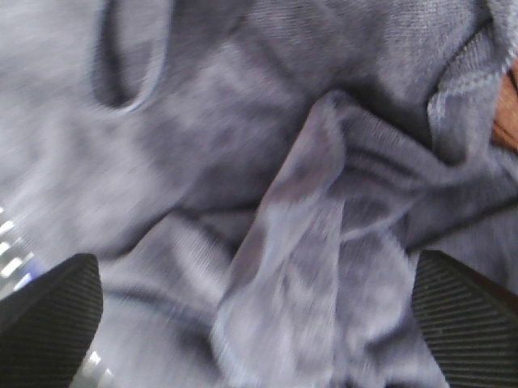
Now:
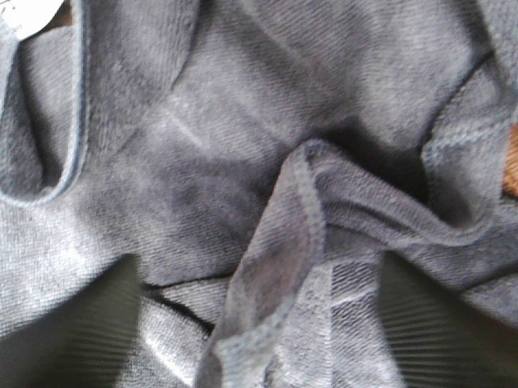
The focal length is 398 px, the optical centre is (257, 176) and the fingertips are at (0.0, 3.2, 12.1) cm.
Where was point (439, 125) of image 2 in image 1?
[444, 79]
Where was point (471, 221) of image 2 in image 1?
[465, 162]
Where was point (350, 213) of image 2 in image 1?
[363, 156]
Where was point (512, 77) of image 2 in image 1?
[503, 33]
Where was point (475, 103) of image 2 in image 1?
[474, 59]
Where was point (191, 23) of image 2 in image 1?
out of view
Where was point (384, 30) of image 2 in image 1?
out of view
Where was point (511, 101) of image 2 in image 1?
[502, 56]
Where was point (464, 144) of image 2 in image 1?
[464, 94]
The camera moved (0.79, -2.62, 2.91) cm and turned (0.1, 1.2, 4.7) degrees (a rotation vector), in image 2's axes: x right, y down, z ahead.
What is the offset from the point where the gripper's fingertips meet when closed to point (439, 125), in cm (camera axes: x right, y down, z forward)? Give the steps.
Same point in image 1: (444, 79)
Lens distortion: small
Corrected for the turn = (444, 79) rotated by (-0.1, -1.2, -4.7) degrees = (425, 66)
Parallax in y = 66 - 125 = -59 px
Pixels from centre = 66 - 176 = -110 px
Depth = (focal length * move down - pixels from centre * move ahead) / parallax = (398 * (-2.62) - (-110) * 2.91) / (-59) = (-1042.76 - (-320.1)) / (-59) = -722.66 / (-59) = 12.2 cm
Right of the camera = (x - centre x) * depth / focal length = (439 - 257) * 12.2 / 398 = 5.6 cm
Down from the camera = (y - centre y) * depth / focal length = (125 - 176) * 12.2 / 398 = -1.6 cm
Offset = (right, down, depth) - fingertips = (5.6, -1.6, 12.2) - (0.0, 3.2, 12.1) = (5.6, -4.8, 0.1) cm
Between the fingers? no
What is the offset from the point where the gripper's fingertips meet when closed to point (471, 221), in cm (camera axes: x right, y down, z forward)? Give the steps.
Same point in image 1: (465, 162)
Lens distortion: small
Corrected for the turn = (465, 162) rotated by (-0.1, -1.2, -4.7) degrees = (453, 146)
Parallax in y = 146 - 221 = -75 px
Pixels from centre = 146 - 176 = -30 px
Depth = (focal length * move down - pixels from centre * move ahead) / parallax = (398 * (-2.62) - (-30) * 2.91) / (-75) = (-1042.76 - (-87.3)) / (-75) = -955.46 / (-75) = 12.7 cm
Right of the camera = (x - centre x) * depth / focal length = (471 - 257) * 12.7 / 398 = 6.8 cm
Down from the camera = (y - centre y) * depth / focal length = (221 - 176) * 12.7 / 398 = 1.4 cm
Offset = (right, down, depth) - fingertips = (6.8, 1.4, 12.7) - (0.0, 3.2, 12.1) = (6.8, -1.8, 0.6) cm
Between the fingers? no
